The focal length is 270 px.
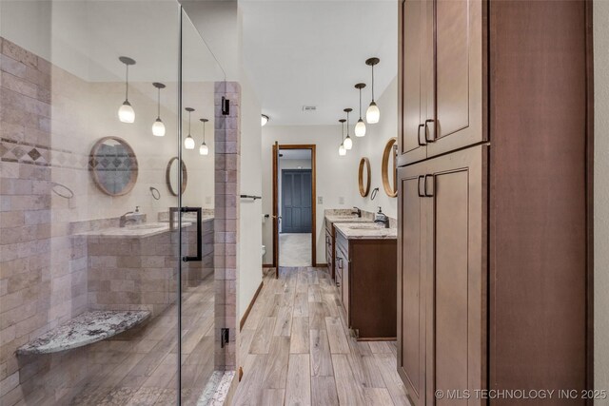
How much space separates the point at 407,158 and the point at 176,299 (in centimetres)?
148

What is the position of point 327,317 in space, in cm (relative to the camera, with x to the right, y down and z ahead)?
(23, 115, 276)

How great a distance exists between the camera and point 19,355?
1.20 meters

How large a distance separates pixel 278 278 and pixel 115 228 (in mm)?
2844

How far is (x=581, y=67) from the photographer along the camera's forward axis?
86 centimetres

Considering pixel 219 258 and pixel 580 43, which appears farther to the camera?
pixel 219 258

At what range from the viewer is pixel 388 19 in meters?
1.99

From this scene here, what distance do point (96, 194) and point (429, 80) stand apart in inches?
68.0

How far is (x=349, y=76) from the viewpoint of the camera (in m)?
2.92

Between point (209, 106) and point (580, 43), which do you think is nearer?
point (580, 43)

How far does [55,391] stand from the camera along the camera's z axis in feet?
4.28

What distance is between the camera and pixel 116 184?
4.92 ft

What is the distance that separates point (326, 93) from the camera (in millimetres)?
3400

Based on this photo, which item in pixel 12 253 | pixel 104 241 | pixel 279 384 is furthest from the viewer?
pixel 279 384

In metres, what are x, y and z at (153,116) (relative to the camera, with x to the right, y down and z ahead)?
(-0.85, -0.49, 1.55)

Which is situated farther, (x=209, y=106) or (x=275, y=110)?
(x=275, y=110)

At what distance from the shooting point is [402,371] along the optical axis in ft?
5.00

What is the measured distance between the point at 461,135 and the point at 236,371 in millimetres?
1807

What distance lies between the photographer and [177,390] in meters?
1.41

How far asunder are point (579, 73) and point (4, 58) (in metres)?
2.11

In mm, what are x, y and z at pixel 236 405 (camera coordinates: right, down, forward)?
(-395, 1177, 1591)

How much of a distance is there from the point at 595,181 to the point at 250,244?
264 cm

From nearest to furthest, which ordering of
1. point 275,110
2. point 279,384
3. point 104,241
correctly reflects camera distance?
point 104,241 → point 279,384 → point 275,110
